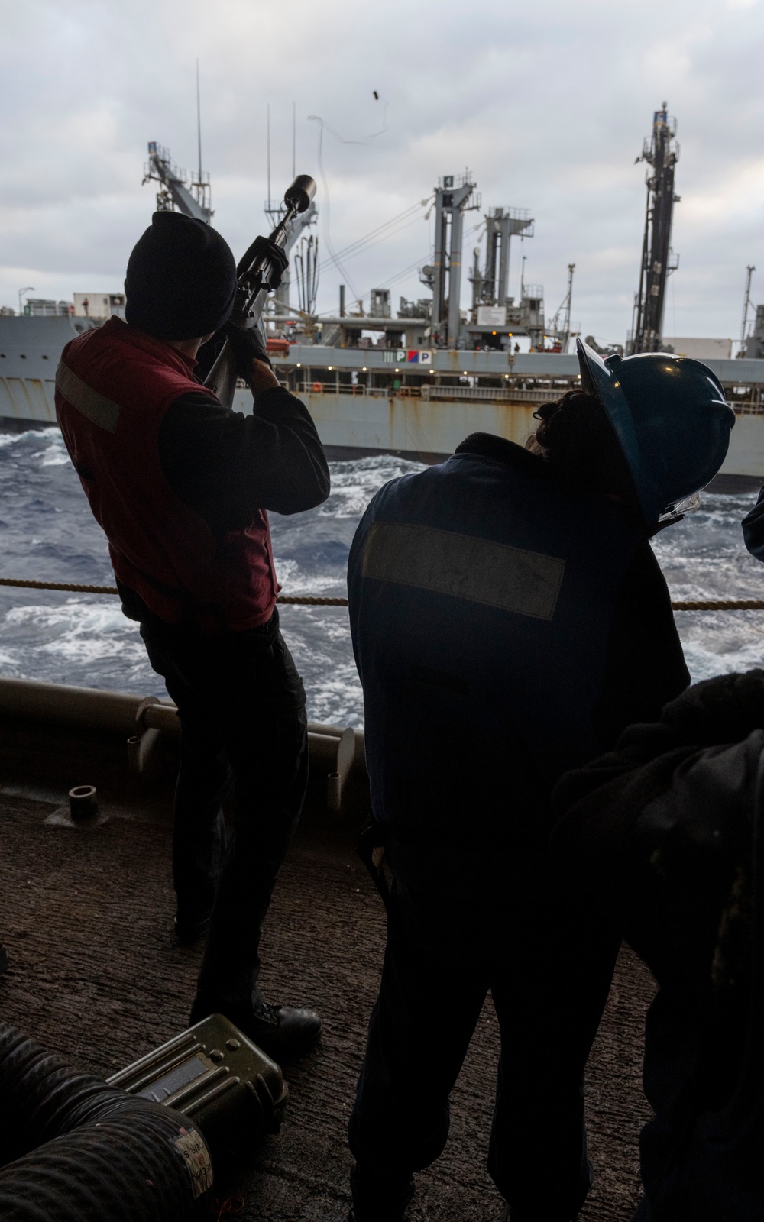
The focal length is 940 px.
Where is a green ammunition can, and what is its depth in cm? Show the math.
Pixel: (213, 1085)
Opposite edges: (140, 1057), (283, 1116)
Apparent span = sqrt((283 - 140)**2 + (1116 - 1057)**2) = 155 px
Real span ~ 29.8 cm
Distance = focal length * real span / apparent span = 940 * 29.8 / 155 = 180.7 cm
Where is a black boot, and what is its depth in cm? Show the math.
Pixel: (268, 1026)
Opposite edges: (192, 1007), (318, 1038)
Apparent span = sqrt((318 - 192)**2 + (1038 - 1007)**2) = 130 px
Real span ~ 28.9 cm
Distance = focal length * real span / apparent span = 940 * 28.9 / 130 = 209.0 cm
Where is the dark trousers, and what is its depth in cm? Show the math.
Pixel: (247, 767)
Opposite edges: (232, 635), (232, 1010)
Apparent span = 1010 - 635 = 375 px
Real span ~ 80.7 cm
Distance = focal length * real span / apparent span = 940 * 80.7 / 375 = 202.3 cm
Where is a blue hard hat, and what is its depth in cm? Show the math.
Pixel: (662, 421)
Opposite edges: (578, 340), (698, 492)
Apparent span = sqrt((698 - 578)**2 + (492 - 340)**2) = 194 px
Real span ~ 29.9 cm
Distance = focal length * real span / apparent span = 940 * 29.9 / 194 = 144.9 cm
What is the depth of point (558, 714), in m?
1.348
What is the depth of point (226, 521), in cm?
182.8
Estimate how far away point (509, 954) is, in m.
1.470
